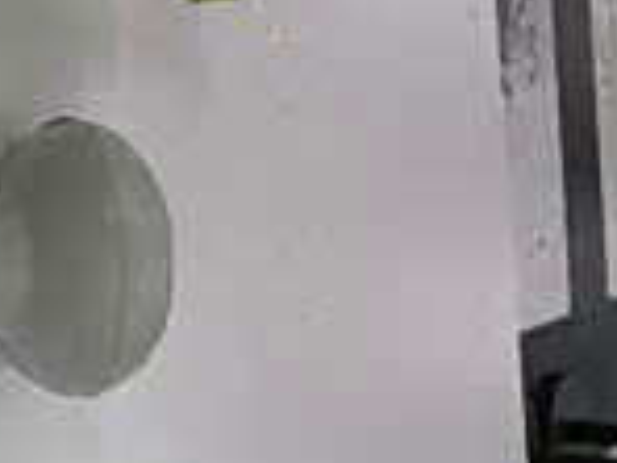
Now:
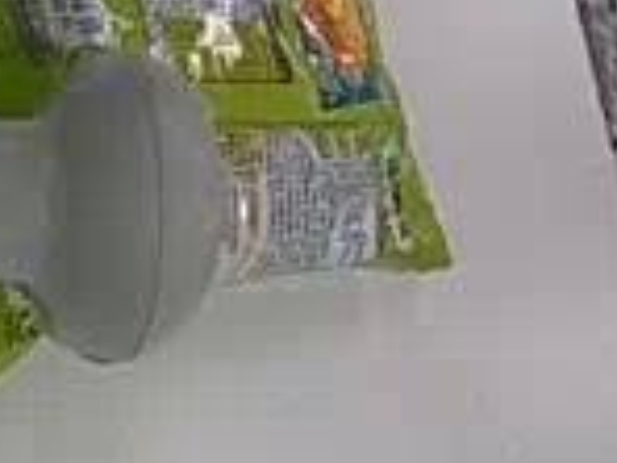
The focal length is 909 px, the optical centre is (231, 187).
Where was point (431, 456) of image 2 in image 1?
[183, 274]
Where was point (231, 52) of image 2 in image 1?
out of view
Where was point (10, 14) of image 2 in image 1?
out of view
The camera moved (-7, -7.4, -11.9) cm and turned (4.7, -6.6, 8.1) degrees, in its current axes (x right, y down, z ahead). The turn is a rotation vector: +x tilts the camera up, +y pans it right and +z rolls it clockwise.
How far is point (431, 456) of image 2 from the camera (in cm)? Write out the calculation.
Match in image 1: (183, 274)
Lens distortion: small
Without the rotation = (183, 274) rotated by (-4.7, 6.6, -8.1) degrees = (306, 349)
Shift in x = 306 - 431 = -125 px
Pixels from centre = 306 - 231 = 75 px
Depth = (focal length * move right - pixels from centre * move ahead) / shift = (909 * (-7) - 75 * (-11.9)) / (-125) = (-6363 - (-892.5)) / (-125) = -5470.5 / (-125) = 43.8 cm
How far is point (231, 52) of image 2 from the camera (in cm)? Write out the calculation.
Match in image 1: out of view, so can't triangulate
Depth by eye ~ 31.1 cm
